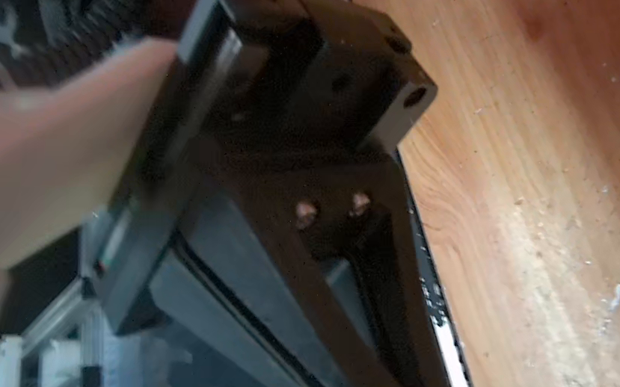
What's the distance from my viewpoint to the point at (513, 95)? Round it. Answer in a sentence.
I'd say 11 inches.

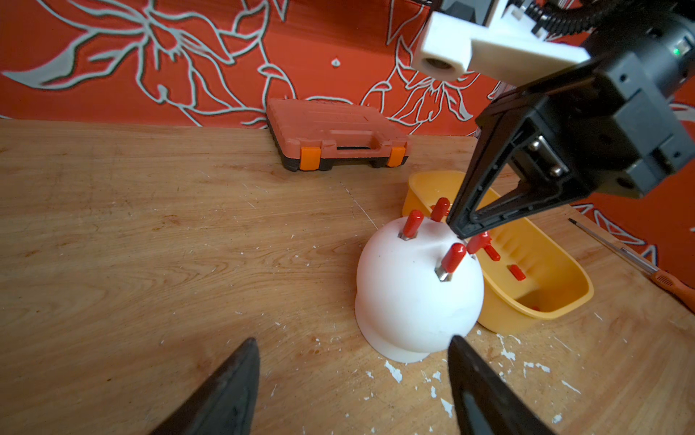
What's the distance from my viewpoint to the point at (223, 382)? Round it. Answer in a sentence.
I'd say 3 inches.

